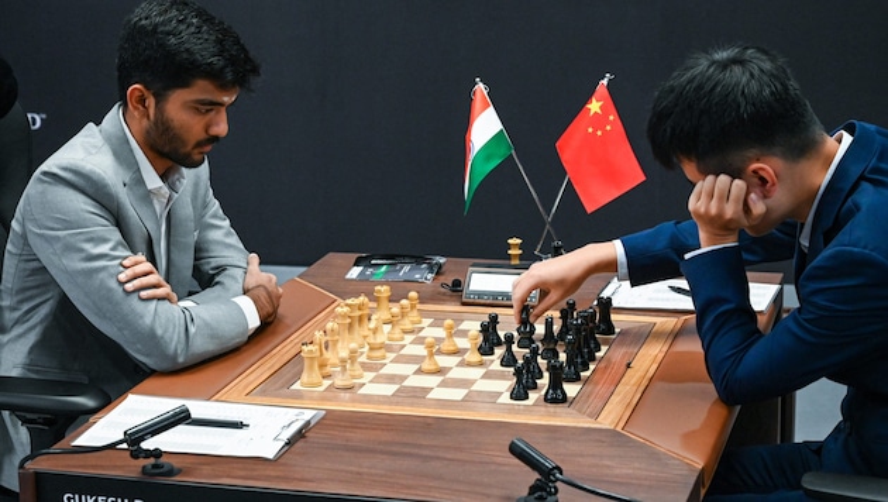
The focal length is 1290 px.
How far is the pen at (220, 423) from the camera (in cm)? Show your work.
Edge pixels: (187, 421), (249, 425)
Real span across the view ≈ 10.5 cm
Span in pixels = sqrt((249 - 187)^2 + (425 - 421)^2) = 62 px
Distance from the camera = focal length * real span / span in pixels = 1290 * 10.5 / 62 = 218.5 cm
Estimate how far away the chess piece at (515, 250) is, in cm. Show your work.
Edge pixels: (515, 236), (514, 264)
Real span across the view ≈ 7.2 cm
Span in pixels = sqrt((515 - 514)^2 + (264 - 236)^2) = 28 px
Distance from the camera = focal length * real span / span in pixels = 1290 * 7.2 / 28 = 331.7 cm
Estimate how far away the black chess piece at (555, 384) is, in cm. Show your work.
Edge pixels: (556, 359), (556, 404)
Real span across the view ≈ 8.1 cm
Span in pixels = 404 - 359 = 45 px
Distance from the camera = focal length * real span / span in pixels = 1290 * 8.1 / 45 = 232.2 cm
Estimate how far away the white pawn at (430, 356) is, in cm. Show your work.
Edge pixels: (426, 338), (433, 373)
Real span across the view ≈ 7.2 cm
Span in pixels = sqrt((433 - 426)^2 + (373 - 338)^2) = 36 px
Distance from the camera = focal length * real span / span in pixels = 1290 * 7.2 / 36 = 258.0 cm
